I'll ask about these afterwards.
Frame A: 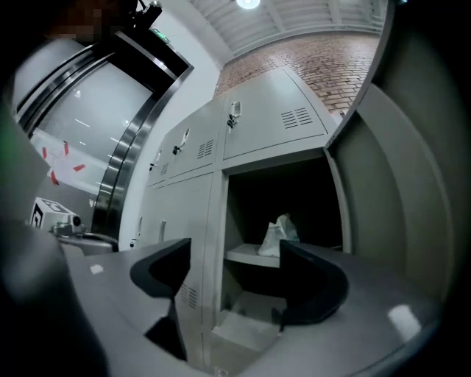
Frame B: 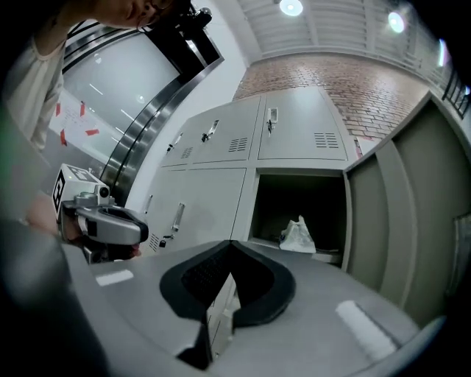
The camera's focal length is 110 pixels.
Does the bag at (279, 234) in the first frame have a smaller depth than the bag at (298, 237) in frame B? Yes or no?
yes

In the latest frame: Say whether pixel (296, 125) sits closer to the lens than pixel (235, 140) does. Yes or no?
yes

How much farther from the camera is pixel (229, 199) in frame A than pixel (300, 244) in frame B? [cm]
10.4

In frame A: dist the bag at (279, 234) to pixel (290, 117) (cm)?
27.7

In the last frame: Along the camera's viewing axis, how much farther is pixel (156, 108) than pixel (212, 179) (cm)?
32.4

